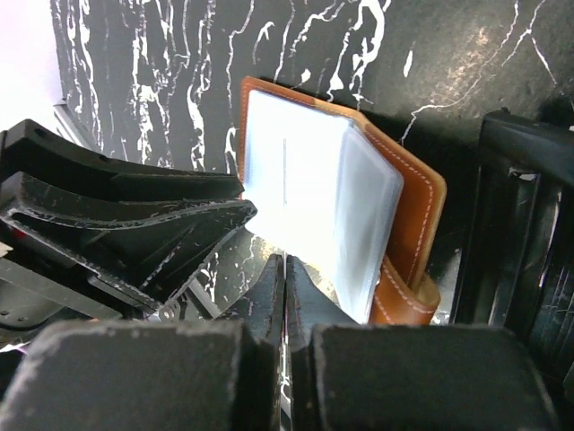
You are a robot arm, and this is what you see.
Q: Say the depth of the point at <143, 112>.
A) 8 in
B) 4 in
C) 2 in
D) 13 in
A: D)
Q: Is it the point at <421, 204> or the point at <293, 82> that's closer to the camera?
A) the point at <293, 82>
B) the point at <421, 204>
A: B)
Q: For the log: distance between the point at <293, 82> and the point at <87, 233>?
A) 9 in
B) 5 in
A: B)
